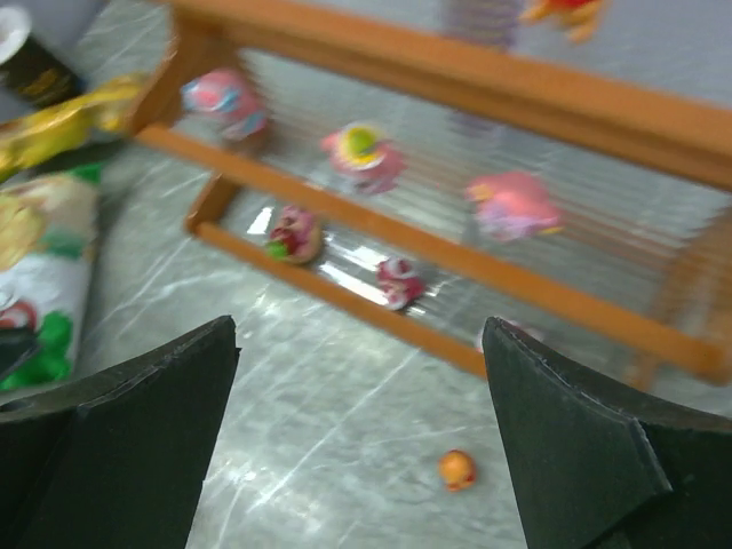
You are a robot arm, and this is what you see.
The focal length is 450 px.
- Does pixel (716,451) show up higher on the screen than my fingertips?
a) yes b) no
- b) no
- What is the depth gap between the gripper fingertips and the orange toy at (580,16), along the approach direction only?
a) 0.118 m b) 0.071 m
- a) 0.118 m
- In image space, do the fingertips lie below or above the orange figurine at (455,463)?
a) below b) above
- b) above
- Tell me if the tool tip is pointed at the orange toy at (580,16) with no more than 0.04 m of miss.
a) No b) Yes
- a) No
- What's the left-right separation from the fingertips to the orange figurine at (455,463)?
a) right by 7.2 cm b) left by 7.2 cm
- a) right by 7.2 cm
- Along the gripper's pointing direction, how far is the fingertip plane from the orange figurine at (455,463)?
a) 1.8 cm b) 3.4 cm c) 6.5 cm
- b) 3.4 cm
